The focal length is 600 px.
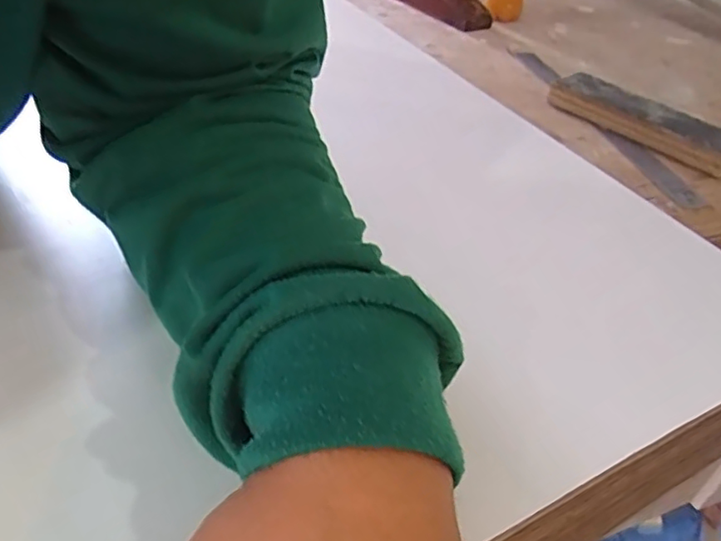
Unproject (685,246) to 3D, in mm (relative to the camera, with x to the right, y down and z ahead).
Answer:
(221, -16, 390)

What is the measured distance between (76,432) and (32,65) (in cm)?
15.7

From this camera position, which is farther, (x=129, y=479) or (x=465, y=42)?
(x=465, y=42)

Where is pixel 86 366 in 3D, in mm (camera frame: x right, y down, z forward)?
(-117, 42, 268)

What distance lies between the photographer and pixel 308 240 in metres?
0.22

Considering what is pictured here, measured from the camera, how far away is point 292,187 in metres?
0.25

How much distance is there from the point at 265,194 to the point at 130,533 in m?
0.13

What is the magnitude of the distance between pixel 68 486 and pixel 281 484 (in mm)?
108

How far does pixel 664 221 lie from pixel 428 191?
0.769 feet

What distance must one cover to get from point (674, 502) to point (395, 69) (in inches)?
32.05

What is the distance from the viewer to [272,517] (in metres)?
0.15

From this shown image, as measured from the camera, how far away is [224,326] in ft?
0.65

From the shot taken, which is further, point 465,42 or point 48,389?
point 465,42

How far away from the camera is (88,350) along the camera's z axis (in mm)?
277

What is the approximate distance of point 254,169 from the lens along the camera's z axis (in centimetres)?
24.8

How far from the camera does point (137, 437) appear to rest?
0.786 ft

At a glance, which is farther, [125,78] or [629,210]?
[629,210]

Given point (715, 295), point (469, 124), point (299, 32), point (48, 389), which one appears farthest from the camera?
point (469, 124)

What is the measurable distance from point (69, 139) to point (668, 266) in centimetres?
38.1

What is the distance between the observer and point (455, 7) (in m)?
0.74

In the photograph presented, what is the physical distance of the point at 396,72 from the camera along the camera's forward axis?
58.9 centimetres

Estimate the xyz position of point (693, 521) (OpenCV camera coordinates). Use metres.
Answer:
(0.615, 0.462, 1.033)

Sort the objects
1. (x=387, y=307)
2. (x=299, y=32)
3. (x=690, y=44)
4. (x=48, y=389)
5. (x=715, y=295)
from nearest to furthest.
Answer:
(x=387, y=307), (x=48, y=389), (x=299, y=32), (x=715, y=295), (x=690, y=44)
